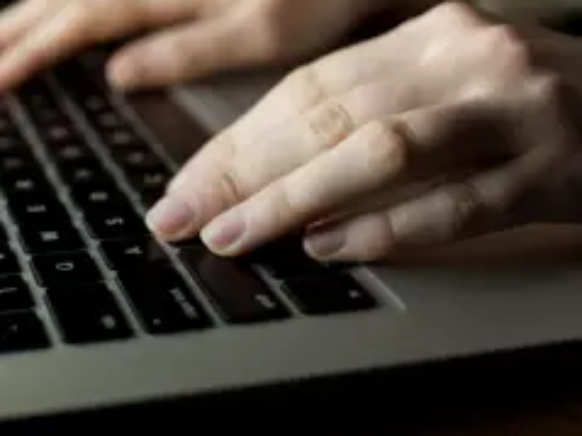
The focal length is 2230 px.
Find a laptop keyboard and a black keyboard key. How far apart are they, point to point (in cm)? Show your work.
Laptop keyboard: pixel (59, 222), depth: about 52.0 cm
Black keyboard key: pixel (232, 288), depth: about 47.0 cm
Gap across the image: about 4.0 cm
Depth gap = 52.0 - 47.0 = 5.0 cm
Total distance = sqrt(gap across the image^2 + depth gap^2) = sqrt(4.0^2 + 5.0^2) = 6.4 cm
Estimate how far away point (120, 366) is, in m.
0.44
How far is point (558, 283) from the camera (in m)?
0.47
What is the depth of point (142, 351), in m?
0.44
